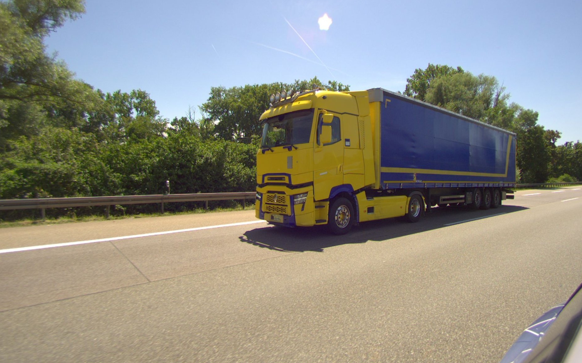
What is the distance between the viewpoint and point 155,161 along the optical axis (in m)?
13.8

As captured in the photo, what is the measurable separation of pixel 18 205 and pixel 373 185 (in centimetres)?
1144

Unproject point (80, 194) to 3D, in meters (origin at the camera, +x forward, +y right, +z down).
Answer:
(12.15, -8.35, 0.52)

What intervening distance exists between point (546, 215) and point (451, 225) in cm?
604

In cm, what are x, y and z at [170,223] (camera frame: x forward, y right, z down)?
(1015, -399, 133)

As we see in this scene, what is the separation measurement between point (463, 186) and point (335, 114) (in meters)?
9.75

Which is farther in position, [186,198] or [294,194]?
[186,198]

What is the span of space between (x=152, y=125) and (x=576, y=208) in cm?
7603

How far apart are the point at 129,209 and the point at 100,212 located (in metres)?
1.08

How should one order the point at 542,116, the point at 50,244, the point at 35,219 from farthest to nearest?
1. the point at 542,116
2. the point at 35,219
3. the point at 50,244

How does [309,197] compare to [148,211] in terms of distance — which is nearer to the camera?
[309,197]

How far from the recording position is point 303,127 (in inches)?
400

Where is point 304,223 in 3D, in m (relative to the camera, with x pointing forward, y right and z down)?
(8.27, 0.36, 1.09)

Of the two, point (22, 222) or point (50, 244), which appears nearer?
point (50, 244)

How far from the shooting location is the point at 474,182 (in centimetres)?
1374

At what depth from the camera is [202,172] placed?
52.0 ft

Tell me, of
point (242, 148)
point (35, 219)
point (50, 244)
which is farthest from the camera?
point (242, 148)

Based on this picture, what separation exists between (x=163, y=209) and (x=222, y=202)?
3043mm

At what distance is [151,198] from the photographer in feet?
40.9

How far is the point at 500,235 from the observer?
819 cm

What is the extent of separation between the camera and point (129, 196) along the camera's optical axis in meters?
11.9

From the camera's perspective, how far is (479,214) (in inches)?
504

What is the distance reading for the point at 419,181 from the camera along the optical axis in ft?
35.1
